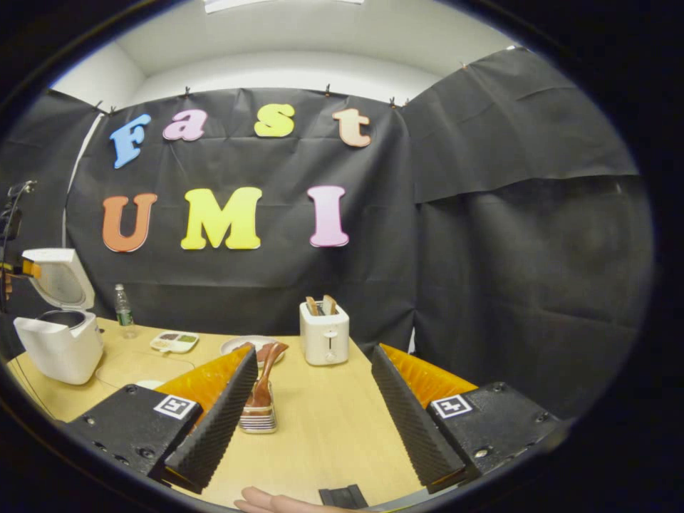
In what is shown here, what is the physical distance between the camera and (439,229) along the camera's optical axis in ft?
3.129

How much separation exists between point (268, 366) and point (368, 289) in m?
0.720

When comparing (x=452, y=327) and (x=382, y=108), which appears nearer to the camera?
(x=452, y=327)

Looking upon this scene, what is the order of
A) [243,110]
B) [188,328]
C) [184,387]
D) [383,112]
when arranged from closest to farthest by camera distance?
[184,387] → [188,328] → [243,110] → [383,112]

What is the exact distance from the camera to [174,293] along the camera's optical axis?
0.771 meters

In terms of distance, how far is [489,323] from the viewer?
27.35 inches

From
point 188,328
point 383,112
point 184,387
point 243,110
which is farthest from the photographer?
point 383,112

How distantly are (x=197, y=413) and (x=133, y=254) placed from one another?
1.060 m

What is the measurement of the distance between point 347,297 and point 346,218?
1.309 ft

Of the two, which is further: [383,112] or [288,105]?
[383,112]

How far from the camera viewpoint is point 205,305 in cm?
81.9

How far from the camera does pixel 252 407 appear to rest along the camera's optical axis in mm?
278

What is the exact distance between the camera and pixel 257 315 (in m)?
0.889

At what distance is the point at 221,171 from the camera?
2.830 ft

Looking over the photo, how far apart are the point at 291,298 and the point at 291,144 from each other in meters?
0.817

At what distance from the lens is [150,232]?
2.388ft

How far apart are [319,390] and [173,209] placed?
3.155 ft

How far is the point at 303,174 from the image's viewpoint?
3.167 feet

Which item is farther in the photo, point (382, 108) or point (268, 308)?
point (382, 108)

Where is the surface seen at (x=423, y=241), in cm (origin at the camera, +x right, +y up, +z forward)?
(39.4, 8.0, 104.7)

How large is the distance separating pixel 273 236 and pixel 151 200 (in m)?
0.614

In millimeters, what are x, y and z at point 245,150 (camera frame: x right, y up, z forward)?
(-433, 569, 892)

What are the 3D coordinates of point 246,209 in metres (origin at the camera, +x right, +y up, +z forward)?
(-0.403, 0.235, 0.899)
